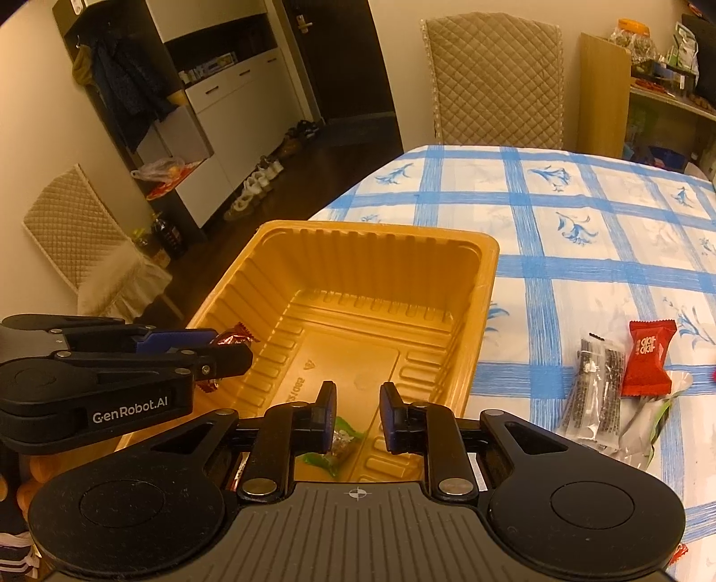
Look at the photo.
Which one is closer up, point (312, 425) or point (477, 34)?
Point (312, 425) is nearer the lens.
Which one is closer up, point (201, 297) or point (506, 100)?
Point (506, 100) is nearer the lens.
Which one is closer up, point (362, 339) or point (264, 83)?
Point (362, 339) is nearer the lens.
Tell me the distance from the camera to point (399, 293).
It's about 11.3 in away.
Using depth, how far is point (264, 83) from point (399, 293)?
~103.7 in
